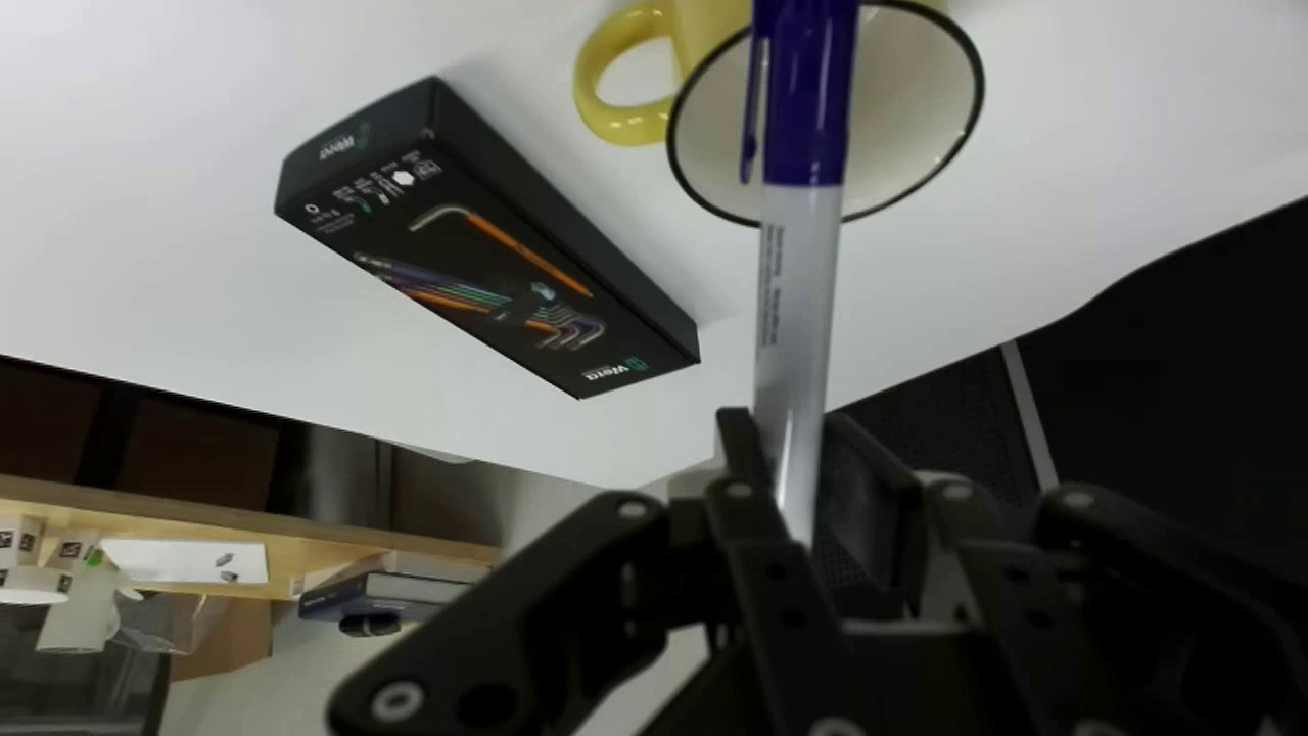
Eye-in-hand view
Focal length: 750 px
Query: What length does the black box have?
Result: 9.9 inches
Query: Say which is more distant from the camera: the black box or the yellow cup at (624,121).
Result: The black box
